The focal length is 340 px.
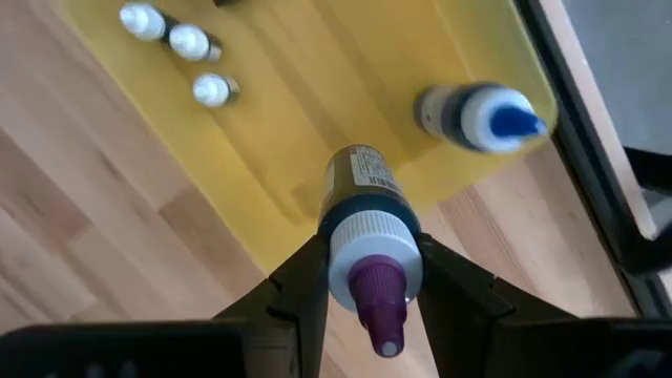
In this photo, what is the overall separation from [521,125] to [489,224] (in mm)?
153

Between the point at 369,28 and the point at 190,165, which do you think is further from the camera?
the point at 369,28

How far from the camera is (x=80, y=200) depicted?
0.844ft

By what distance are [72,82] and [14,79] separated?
0.121 ft

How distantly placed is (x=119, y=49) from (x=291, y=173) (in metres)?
0.13

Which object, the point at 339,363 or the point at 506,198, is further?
the point at 339,363

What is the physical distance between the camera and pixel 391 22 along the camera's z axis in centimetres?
22.7

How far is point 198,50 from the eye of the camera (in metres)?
0.19

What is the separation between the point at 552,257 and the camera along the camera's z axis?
28.1 cm

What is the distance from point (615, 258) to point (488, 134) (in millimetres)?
220

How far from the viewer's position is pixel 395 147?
0.818ft

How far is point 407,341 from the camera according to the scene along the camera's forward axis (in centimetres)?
32.0

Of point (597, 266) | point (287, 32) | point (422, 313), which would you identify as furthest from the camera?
point (597, 266)

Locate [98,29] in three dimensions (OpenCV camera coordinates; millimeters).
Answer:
(-135, -90, 188)

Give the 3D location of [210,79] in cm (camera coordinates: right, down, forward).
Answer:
(-7.3, -6.3, 19.3)

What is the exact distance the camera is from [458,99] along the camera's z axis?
0.556ft

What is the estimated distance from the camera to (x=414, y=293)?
0.310ft

